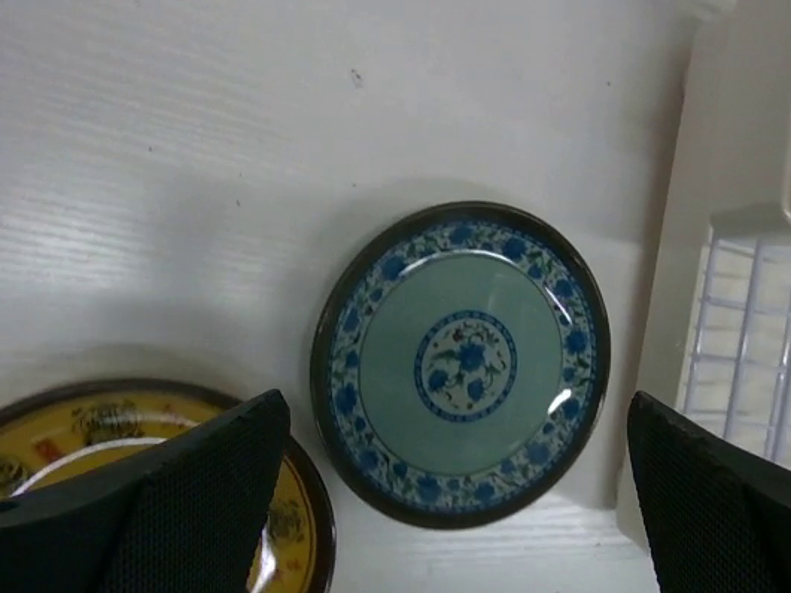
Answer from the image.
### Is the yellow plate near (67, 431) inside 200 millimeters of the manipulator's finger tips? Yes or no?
yes

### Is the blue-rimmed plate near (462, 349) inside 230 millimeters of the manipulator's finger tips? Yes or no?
yes

